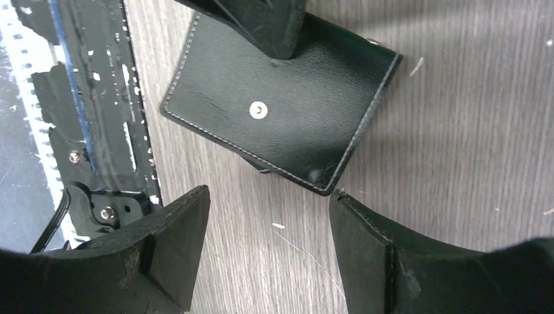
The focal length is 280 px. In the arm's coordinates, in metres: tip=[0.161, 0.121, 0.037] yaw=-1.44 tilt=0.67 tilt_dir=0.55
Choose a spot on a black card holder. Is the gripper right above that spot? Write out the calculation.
Black card holder: pixel (283, 110)
Where the gripper would land: (284, 175)
Offset right in the picture ≈ 0.007 m
Offset up in the picture ≈ 0.043 m
Picture right, in the arm's axes = (cos(yaw), sin(yaw)) = (cos(-1.44), sin(-1.44)) = (0.130, -0.991)
Picture up, in the arm's axes = (-sin(yaw), cos(yaw)) = (0.991, 0.130)
Move = offset right * picture right + offset up * picture up = 0.007 * (0.130, -0.991) + 0.043 * (0.991, 0.130) = (0.044, -0.001) m
New position = tip + move = (0.161, 0.121) + (0.044, -0.001) = (0.205, 0.120) m
Length of the move = sqrt(0.044^2 + (-0.001)^2) = 0.044 m
Lined up (within 0.02 m)? 0.044 >= 0.02, so no
